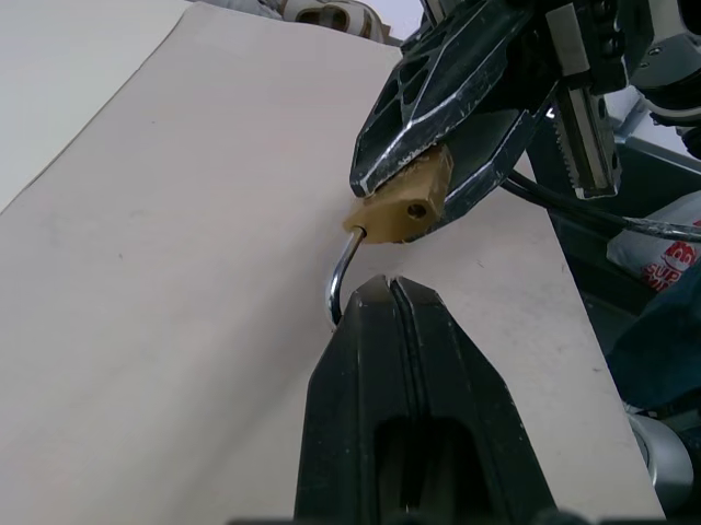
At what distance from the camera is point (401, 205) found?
0.095 metres

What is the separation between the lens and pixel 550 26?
11.3 centimetres

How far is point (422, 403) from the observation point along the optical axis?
0.062 metres

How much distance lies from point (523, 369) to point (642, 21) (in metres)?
0.192

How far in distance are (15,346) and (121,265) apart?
65 millimetres

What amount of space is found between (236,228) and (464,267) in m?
0.160

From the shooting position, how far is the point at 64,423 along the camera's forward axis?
0.187 metres

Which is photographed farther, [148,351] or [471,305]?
[471,305]

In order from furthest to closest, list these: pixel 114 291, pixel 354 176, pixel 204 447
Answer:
pixel 114 291, pixel 204 447, pixel 354 176

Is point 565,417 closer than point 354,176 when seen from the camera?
No

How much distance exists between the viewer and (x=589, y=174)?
143mm

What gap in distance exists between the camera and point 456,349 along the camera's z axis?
0.229ft

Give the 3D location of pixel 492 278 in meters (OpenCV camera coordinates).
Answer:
(0.100, 0.009, 0.304)

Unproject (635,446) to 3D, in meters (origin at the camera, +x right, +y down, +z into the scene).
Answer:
(0.158, 0.101, 0.236)

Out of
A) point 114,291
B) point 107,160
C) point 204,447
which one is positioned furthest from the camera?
point 107,160

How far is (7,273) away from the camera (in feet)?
0.761

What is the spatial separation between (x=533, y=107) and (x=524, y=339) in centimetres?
19.0

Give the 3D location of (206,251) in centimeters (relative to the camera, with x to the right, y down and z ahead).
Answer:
(-9.0, -0.9, 26.9)

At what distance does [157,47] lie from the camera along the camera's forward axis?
0.443 metres

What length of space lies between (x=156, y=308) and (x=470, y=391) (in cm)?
21.1

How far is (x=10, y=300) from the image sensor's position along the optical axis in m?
0.222

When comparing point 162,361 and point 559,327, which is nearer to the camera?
point 162,361

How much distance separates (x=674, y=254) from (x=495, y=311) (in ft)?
3.723
